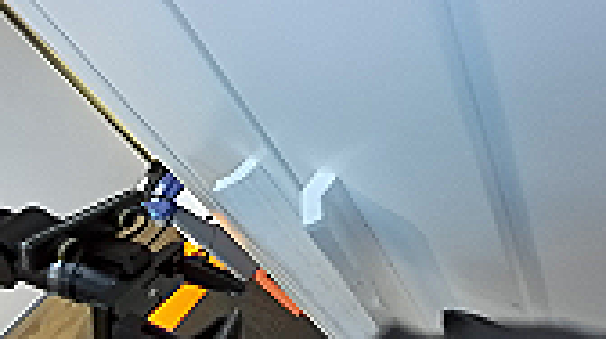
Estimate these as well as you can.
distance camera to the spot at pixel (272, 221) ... 0.213 m
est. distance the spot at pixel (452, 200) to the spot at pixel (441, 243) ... 0.030 m
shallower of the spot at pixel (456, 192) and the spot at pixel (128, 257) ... The spot at pixel (456, 192)
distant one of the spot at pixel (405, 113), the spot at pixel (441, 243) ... The spot at pixel (441, 243)
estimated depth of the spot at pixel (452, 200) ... 0.113 m
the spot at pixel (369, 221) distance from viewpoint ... 0.160 m
